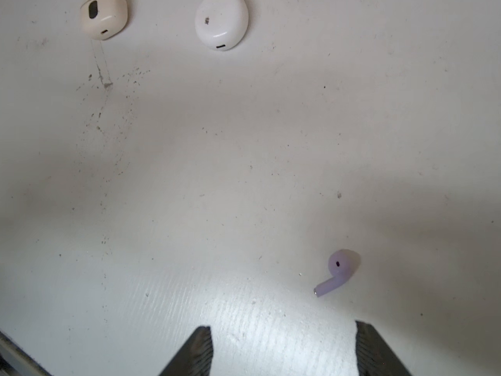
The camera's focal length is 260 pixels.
The side-to-side move that centers the gripper on the lilac earbud is 4.0 cm to the right.
Relative to the camera, the lilac earbud sits at a depth of 17.7 cm.
